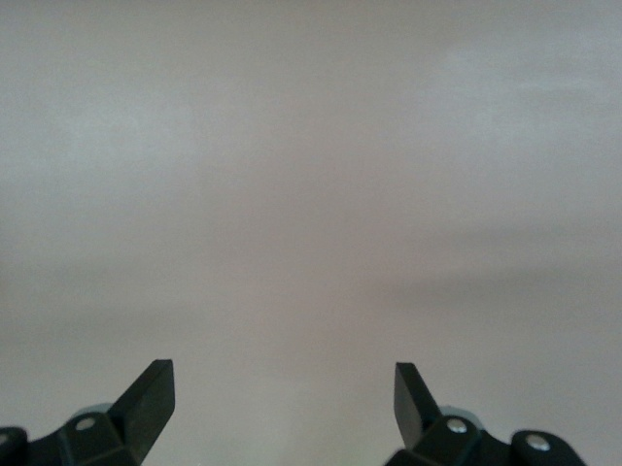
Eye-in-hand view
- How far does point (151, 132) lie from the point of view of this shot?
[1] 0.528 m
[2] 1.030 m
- [1] 0.528 m
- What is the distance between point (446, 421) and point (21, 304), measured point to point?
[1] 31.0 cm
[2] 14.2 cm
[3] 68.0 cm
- [3] 68.0 cm
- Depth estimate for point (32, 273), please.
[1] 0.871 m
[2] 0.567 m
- [2] 0.567 m
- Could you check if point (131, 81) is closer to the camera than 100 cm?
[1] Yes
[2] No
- [1] Yes
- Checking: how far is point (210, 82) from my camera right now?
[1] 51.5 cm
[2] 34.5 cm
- [1] 51.5 cm
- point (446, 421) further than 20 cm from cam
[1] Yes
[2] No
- [2] No
